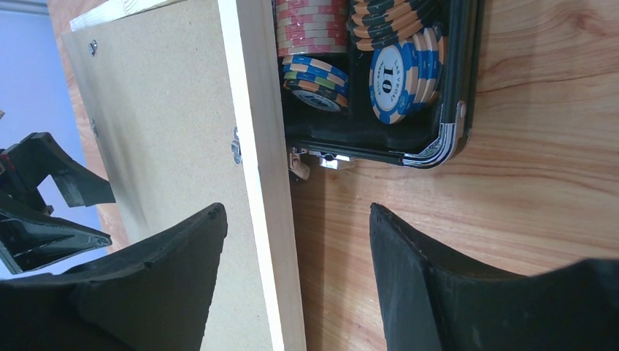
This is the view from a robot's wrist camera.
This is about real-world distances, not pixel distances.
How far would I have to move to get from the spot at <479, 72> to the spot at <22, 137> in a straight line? approximately 983 millimetres
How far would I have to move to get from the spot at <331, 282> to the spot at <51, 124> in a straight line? approximately 888 millimetres
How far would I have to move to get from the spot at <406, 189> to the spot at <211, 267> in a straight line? approximately 110 millimetres
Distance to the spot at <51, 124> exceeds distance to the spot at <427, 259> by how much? approximately 705 millimetres
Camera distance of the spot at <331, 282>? approximately 236 millimetres
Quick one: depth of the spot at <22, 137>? approximately 752 millimetres
